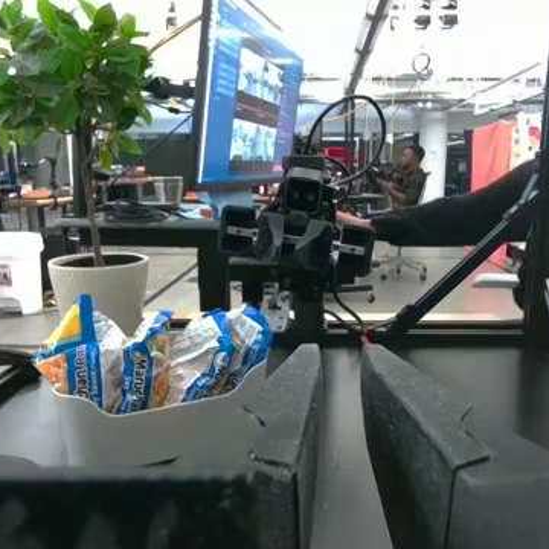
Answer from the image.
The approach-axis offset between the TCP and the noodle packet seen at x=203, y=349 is 13.1 in.
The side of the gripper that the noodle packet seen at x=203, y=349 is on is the left.
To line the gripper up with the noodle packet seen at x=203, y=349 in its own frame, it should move 4.0 in to the left and 6.9 in down.
